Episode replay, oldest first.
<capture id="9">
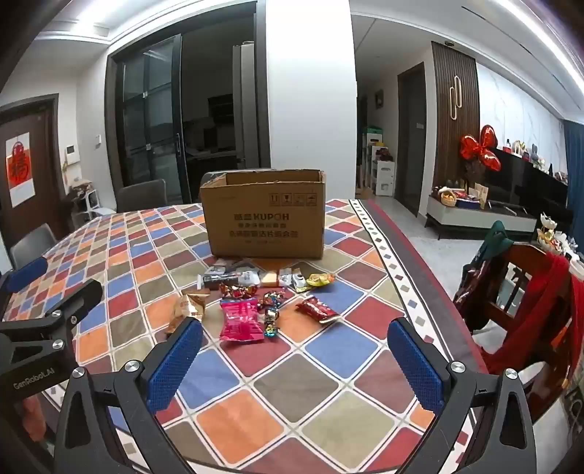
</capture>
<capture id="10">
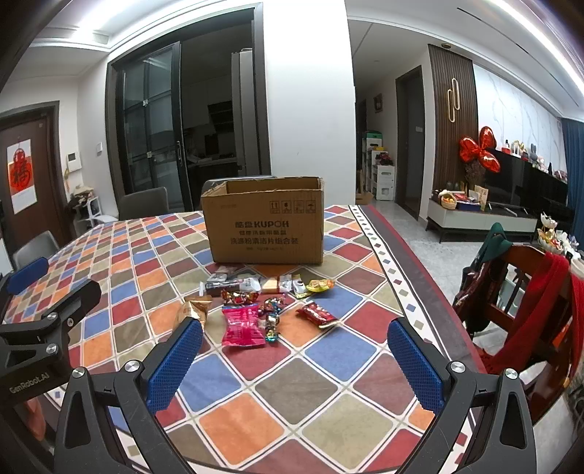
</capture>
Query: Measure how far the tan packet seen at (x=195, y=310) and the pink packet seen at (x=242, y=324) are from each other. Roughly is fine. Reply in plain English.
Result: The distance of the tan packet seen at (x=195, y=310) from the pink packet seen at (x=242, y=324) is about 74 millimeters.
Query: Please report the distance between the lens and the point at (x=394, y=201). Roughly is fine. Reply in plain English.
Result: The depth at the point at (x=394, y=201) is 3481 millimeters.
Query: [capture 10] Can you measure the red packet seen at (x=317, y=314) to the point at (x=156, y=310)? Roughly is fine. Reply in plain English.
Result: The segment joining the red packet seen at (x=317, y=314) and the point at (x=156, y=310) has a length of 276 millimeters.
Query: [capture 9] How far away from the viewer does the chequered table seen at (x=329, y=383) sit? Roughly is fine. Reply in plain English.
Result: The camera is separated from the chequered table seen at (x=329, y=383) by 212 millimeters.
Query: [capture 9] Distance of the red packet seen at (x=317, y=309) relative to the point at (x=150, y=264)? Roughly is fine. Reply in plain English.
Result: A straight line from the point at (x=150, y=264) to the red packet seen at (x=317, y=309) would be 393 millimeters long.
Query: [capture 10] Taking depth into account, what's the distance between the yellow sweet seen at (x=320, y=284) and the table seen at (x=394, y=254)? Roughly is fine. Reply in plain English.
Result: A straight line from the yellow sweet seen at (x=320, y=284) to the table seen at (x=394, y=254) would be 209 millimeters long.
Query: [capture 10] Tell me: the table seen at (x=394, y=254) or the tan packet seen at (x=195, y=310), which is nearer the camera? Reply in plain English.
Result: Of the table seen at (x=394, y=254) and the tan packet seen at (x=195, y=310), nearest the camera position is the tan packet.
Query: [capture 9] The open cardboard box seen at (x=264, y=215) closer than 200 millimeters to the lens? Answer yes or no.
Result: no
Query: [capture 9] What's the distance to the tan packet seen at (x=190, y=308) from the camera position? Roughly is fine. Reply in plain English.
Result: The distance from the camera to the tan packet seen at (x=190, y=308) comes out to 276 millimeters.
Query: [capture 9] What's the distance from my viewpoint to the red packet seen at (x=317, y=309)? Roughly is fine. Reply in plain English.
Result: Measured from the camera, the red packet seen at (x=317, y=309) is 292 millimeters away.
